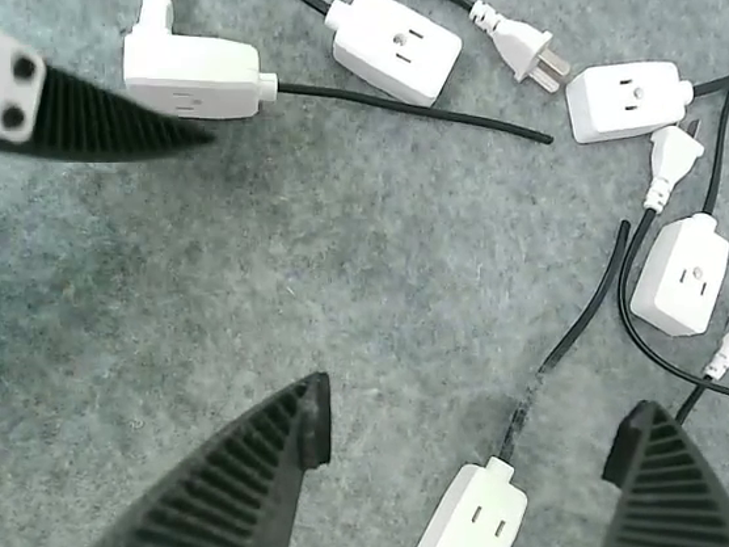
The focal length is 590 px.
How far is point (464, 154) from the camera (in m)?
0.275
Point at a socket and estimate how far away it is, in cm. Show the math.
Location: (472, 529)
Opposite edges: (436, 506), (511, 544)
Size in pixels = √((511 − 436)² + (544 − 506)²) = 84 px
True size ≈ 3.4 cm
Distance from the camera = focal length × true size / size in pixels = 590 × 3.4 / 84 = 23.9 cm
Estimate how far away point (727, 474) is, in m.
0.292
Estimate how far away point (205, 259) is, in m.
0.248
